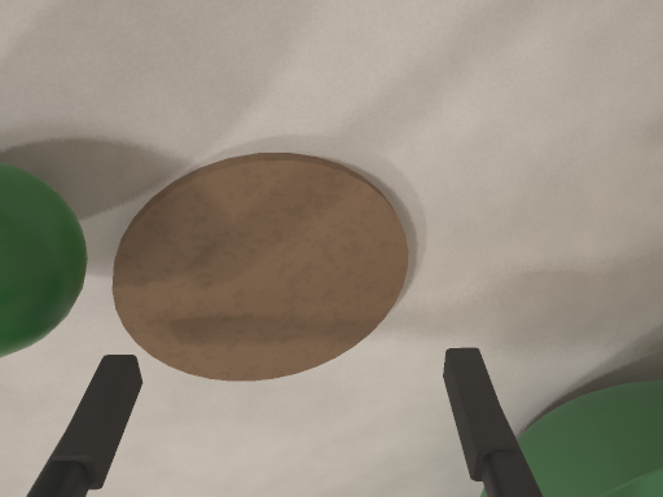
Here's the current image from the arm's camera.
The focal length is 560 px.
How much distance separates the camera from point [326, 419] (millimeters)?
227 millimeters
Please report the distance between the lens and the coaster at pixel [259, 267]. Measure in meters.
0.162 meters
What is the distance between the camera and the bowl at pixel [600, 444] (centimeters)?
20.8 centimeters
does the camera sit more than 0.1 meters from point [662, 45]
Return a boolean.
true
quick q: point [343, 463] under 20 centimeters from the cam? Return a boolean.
false
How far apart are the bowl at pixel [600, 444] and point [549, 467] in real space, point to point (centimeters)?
2.1 centimeters
